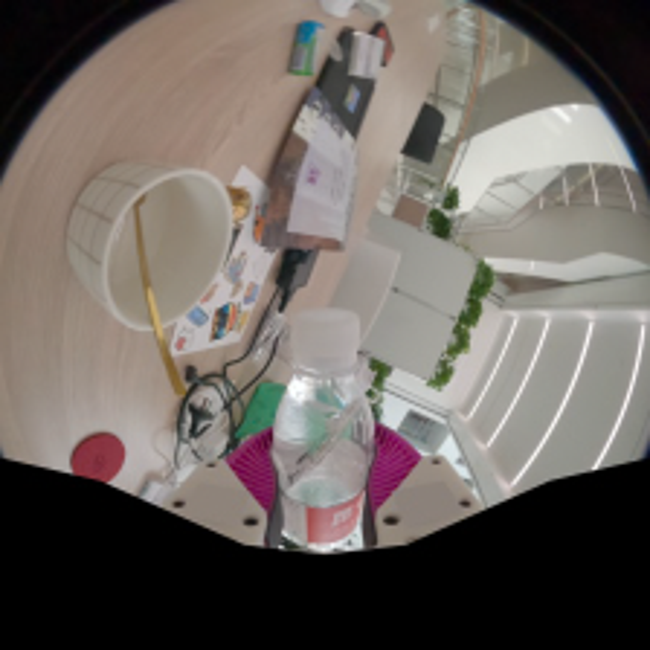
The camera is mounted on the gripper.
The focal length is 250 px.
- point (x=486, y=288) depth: 2494 millimetres
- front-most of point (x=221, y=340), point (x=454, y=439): point (x=221, y=340)
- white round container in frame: yes
